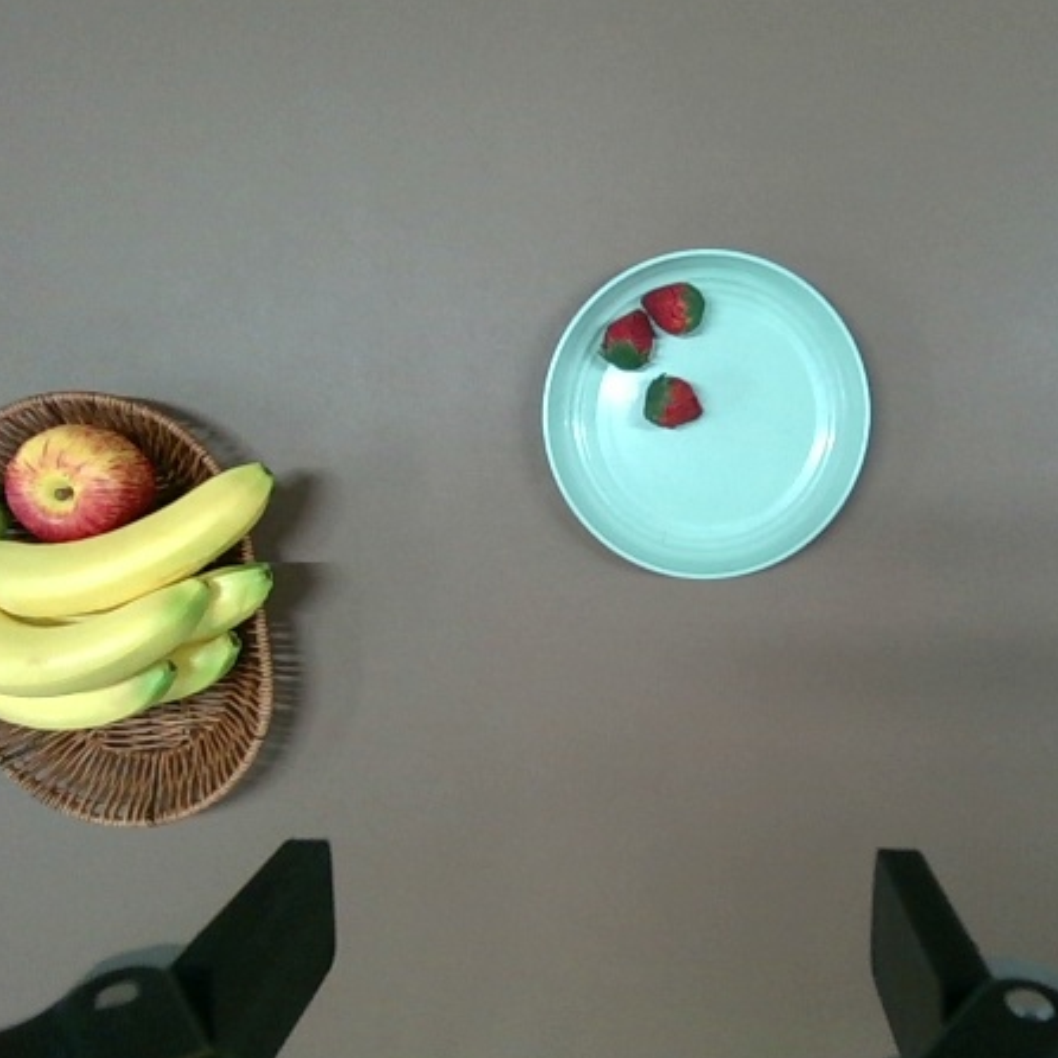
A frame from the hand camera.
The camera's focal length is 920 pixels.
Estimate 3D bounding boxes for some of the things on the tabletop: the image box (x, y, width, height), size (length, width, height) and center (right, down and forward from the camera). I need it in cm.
1. turquoise plate: [543, 249, 328, 330], [19.5, 19.5, 2.0], [10.9, -6.9, 56.5] cm

